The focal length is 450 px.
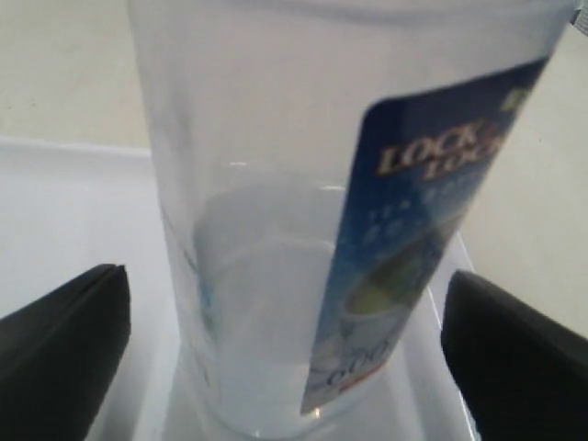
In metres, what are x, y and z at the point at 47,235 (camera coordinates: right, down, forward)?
(-0.098, 0.014, 0.182)

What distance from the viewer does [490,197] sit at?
0.767 ft

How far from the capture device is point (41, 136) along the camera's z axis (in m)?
0.229

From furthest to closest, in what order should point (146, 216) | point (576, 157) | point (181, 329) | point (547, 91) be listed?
point (547, 91) > point (576, 157) > point (146, 216) > point (181, 329)

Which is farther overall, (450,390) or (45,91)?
(45,91)

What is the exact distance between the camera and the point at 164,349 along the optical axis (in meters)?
0.152

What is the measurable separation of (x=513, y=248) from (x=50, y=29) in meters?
0.330

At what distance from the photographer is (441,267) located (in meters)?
0.193

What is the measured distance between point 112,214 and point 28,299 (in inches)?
1.89

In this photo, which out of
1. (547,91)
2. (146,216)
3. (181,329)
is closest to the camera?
(181,329)

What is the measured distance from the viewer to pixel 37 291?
0.534ft

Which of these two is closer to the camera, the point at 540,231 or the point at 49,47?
the point at 540,231

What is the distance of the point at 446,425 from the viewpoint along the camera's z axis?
5.56 inches

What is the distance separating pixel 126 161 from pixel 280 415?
0.141 meters

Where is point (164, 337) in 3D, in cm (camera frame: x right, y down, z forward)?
(-4.3, 4.7, 15.5)

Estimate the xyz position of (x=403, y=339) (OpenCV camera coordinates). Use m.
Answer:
(0.040, 0.051, 0.164)

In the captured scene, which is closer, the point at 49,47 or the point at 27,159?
the point at 27,159

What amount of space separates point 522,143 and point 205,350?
0.226 m

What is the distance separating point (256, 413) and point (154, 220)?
93 millimetres

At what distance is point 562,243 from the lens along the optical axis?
0.213 meters

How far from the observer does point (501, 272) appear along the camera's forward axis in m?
0.195

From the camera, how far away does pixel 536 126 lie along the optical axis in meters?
0.295

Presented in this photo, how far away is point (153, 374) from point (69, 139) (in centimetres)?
13.9
